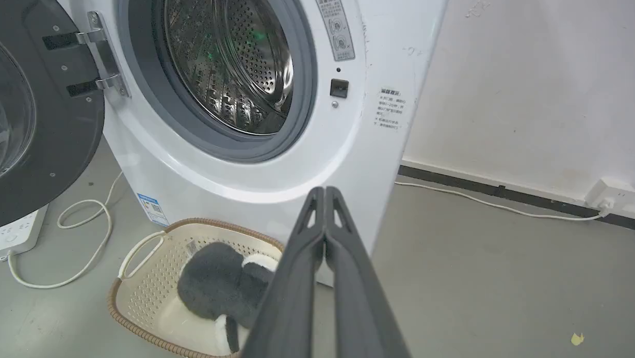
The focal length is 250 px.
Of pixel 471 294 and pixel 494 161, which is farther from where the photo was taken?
pixel 494 161

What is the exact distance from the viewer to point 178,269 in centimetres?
59.1

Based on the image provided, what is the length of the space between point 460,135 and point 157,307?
3.128 feet

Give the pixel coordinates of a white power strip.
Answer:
(18, 230)

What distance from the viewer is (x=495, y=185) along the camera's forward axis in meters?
0.849

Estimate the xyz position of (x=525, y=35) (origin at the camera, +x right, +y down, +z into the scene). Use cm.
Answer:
(52.8, -36.5, 61.4)

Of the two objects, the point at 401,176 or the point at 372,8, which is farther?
the point at 401,176

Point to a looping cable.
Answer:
[105, 242]

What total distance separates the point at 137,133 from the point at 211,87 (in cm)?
17.3

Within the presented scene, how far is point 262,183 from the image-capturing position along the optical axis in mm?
476

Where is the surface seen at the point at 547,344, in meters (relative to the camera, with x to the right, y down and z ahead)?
(0.507, 0.365, 0.522)

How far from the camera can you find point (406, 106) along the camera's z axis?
28.8 centimetres

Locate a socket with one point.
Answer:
(612, 195)

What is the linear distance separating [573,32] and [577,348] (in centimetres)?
73.8

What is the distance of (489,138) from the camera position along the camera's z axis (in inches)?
30.79

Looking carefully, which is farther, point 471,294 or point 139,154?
point 471,294

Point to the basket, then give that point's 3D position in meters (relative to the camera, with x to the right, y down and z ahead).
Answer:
(145, 275), at (-0.352, 0.197, 0.506)

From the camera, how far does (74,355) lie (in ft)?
1.570

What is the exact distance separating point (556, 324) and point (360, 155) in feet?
2.152

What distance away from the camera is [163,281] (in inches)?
21.69

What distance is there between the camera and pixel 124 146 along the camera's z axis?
1.759ft
